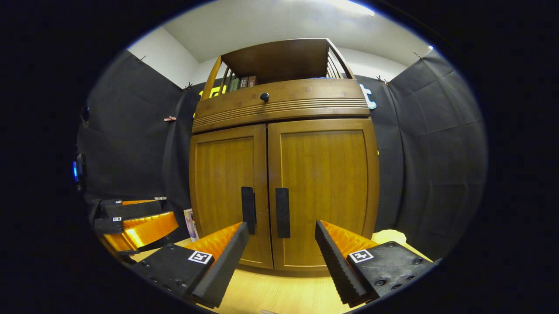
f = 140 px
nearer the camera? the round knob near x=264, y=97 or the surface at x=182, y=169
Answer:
the round knob near x=264, y=97
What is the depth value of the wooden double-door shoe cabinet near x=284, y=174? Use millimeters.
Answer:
about 340 mm
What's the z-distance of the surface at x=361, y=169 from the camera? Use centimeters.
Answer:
about 29.9 cm
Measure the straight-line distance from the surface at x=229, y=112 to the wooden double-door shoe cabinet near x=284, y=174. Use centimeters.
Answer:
about 27.0 cm
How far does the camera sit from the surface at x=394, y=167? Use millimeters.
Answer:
about 800 mm
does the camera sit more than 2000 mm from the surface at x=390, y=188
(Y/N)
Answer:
N
